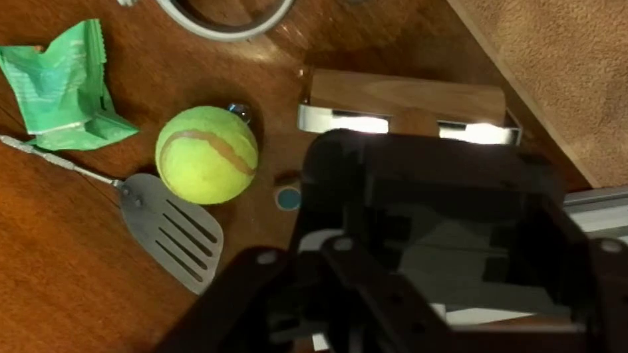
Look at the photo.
The tennis ball width, in mm? Return JSON.
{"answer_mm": 61}
What's the range from the camera to the slotted spatula near (174, 228), in mm? Return JSON.
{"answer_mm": 342}
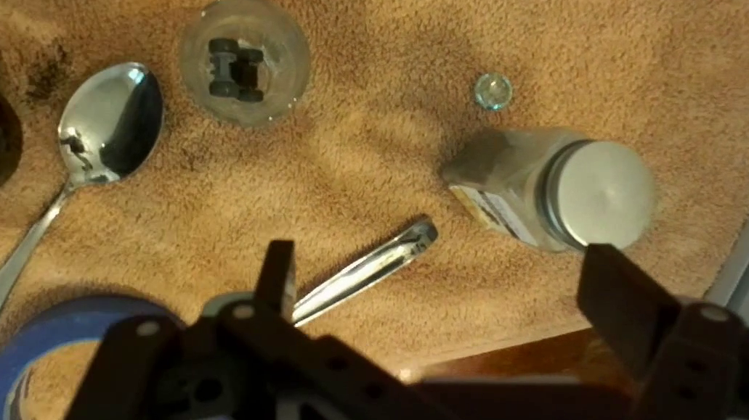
The jar near (555, 187) width, in mm? Return JSON.
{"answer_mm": 52}
What's the range from the camera to the jar near (555, 187), in mm? Return JSON.
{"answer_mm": 195}
